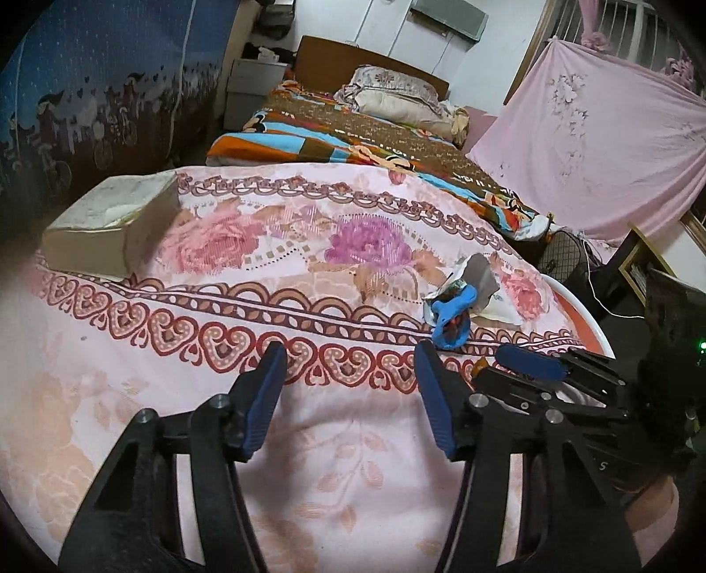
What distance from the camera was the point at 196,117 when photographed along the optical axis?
109.4 cm

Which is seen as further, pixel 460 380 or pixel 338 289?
pixel 338 289

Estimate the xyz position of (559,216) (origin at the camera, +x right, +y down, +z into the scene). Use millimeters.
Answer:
(1079, -330, 1051)

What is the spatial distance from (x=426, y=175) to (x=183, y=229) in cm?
88.6

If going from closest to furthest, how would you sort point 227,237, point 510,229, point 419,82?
point 227,237 < point 510,229 < point 419,82

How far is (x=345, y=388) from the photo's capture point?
13.0 centimetres

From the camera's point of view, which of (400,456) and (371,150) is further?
(371,150)

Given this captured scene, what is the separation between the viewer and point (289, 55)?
1.65 metres

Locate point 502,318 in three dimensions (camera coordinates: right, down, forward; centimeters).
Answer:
(13.2, 3.2, 20.4)

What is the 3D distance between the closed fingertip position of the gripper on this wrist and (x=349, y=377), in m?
0.02

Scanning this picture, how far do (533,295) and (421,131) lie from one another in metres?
1.91

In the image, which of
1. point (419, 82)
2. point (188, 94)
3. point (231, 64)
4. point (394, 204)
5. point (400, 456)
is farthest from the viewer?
point (419, 82)

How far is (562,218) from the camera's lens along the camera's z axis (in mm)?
1031

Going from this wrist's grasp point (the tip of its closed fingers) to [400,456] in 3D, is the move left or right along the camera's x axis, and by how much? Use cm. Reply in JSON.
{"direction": "right", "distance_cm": 2.6}

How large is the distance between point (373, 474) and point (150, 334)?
13.3 cm

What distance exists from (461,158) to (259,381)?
1.73m

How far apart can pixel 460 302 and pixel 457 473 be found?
0.10 meters

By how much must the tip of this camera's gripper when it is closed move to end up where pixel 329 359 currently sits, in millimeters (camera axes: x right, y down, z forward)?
(-10, 6, 8)

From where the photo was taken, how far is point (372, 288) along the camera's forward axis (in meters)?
0.18

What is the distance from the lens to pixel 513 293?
0.801 ft

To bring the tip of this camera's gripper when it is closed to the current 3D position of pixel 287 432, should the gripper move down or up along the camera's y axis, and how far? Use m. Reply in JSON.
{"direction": "down", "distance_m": 0.035}

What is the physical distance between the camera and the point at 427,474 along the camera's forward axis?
0.11 metres

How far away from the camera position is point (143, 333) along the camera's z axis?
4.43 inches

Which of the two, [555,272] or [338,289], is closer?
[338,289]

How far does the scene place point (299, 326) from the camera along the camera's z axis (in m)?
0.14

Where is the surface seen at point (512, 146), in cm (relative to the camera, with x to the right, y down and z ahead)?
(104.6, -86.3, 134.6)

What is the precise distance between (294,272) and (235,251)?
1.88 inches
